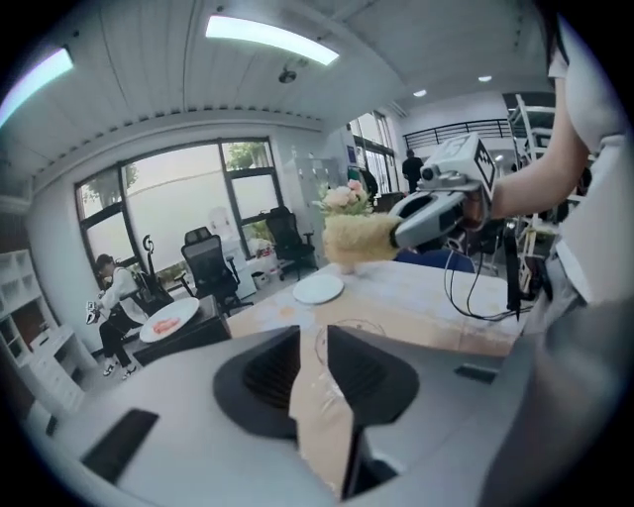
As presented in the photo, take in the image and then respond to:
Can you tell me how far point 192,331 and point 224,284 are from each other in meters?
1.57

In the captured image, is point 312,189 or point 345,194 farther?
point 312,189

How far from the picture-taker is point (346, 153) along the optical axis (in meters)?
3.17

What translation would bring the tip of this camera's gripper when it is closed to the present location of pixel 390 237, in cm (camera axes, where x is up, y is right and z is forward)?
(7.1, 7.5, 4.1)

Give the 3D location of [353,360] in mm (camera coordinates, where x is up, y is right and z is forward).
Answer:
(-59, 21, 70)

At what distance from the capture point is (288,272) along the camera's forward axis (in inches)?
96.02

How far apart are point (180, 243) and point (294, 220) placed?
1827 millimetres

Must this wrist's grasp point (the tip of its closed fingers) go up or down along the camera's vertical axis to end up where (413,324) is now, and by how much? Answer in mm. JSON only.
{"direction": "down", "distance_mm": 89}

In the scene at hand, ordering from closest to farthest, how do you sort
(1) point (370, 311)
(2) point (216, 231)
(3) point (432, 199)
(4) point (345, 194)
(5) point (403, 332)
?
1. (3) point (432, 199)
2. (5) point (403, 332)
3. (1) point (370, 311)
4. (4) point (345, 194)
5. (2) point (216, 231)

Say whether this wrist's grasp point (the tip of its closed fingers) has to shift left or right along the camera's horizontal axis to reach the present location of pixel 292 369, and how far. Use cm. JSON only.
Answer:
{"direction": "left", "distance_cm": 2.2}

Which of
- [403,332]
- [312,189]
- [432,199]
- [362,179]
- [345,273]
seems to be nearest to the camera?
[432,199]

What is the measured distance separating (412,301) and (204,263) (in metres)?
1.99

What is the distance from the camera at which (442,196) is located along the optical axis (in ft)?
0.47

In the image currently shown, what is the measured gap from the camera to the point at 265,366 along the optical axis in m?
0.06

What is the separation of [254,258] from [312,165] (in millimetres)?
1795

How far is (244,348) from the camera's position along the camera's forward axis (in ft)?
0.20

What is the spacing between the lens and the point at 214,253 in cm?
161.9

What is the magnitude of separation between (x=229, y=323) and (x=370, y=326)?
1.201ft

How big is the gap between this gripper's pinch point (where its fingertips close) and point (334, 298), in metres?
0.30

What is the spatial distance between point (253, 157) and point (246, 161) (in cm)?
15.5

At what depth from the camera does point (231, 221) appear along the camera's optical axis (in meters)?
2.19

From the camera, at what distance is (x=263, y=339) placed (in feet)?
0.25

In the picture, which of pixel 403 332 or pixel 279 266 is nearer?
pixel 403 332

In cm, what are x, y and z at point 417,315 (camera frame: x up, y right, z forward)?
(-13.2, 21.8, 26.6)

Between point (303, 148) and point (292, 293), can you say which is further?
point (303, 148)

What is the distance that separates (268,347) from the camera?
6.8 cm

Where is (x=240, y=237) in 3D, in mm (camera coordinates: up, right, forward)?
(264, -1218, 2307)
